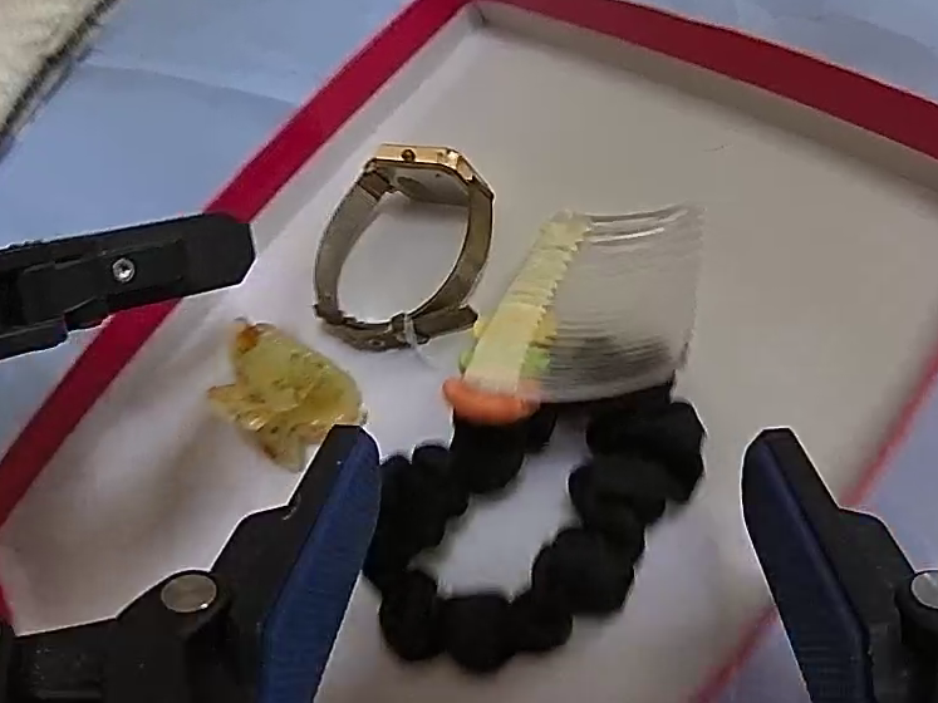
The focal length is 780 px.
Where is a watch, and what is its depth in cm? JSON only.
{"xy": [436, 176], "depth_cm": 22.8}
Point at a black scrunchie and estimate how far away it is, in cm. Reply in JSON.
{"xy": [646, 442], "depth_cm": 15.8}
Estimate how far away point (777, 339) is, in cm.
17.8
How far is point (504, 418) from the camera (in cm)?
15.6
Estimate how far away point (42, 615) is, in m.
0.198
